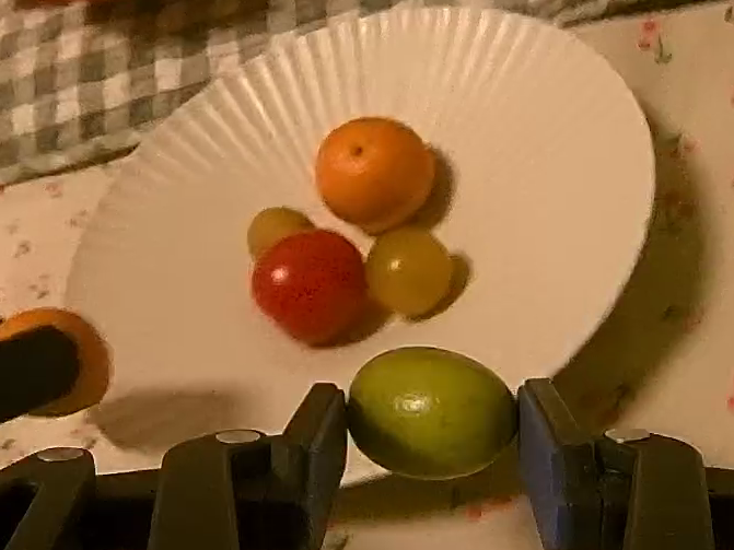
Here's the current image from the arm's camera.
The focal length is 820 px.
**If the photo were rotated 90 degrees clockwise, would the red tomato at (306,285) appear above or below the green fruit at (428,413)? Answer in JSON.**
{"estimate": "above"}

**Going by the picture, should the white plate at (537,127) be shifted right or left to make it less off-centre? Answer in JSON.**
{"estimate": "left"}

**If someone pokes the left side of the red tomato at (306,285) from the camera's perspective, does it slide closer or farther with respect to the green fruit at (428,413)? Answer in JSON.**
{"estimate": "closer"}

**Assuming x increases rightward, does the white plate at (537,127) have a larger x-coordinate than the image's centre pixel? Answer in JSON.**
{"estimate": "yes"}

